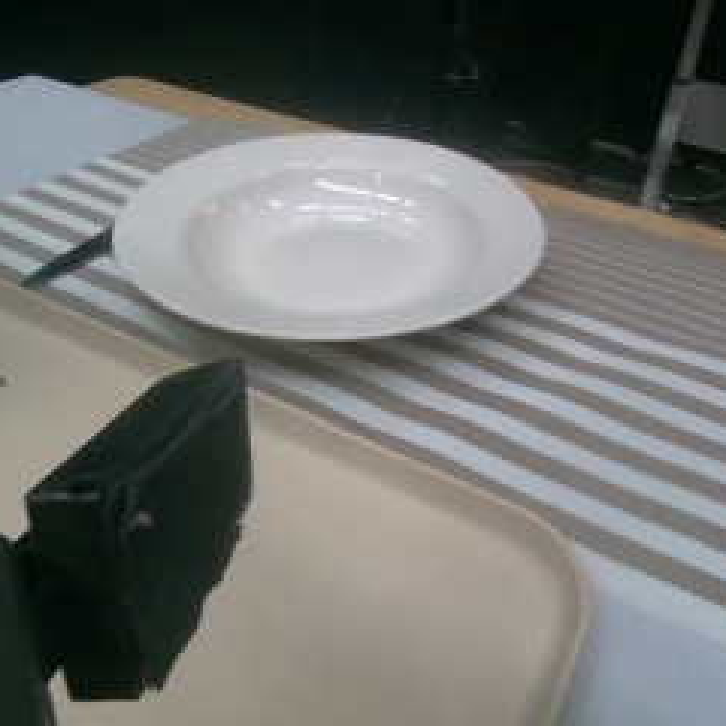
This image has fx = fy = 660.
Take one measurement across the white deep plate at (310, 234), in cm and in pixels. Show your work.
True size ~ 20.6 cm
Edge pixels: (116, 235), (542, 235)
Size in pixels = 542 - 116 = 426 px
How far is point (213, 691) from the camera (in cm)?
18.4
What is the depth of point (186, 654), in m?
0.191
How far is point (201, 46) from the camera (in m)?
1.288
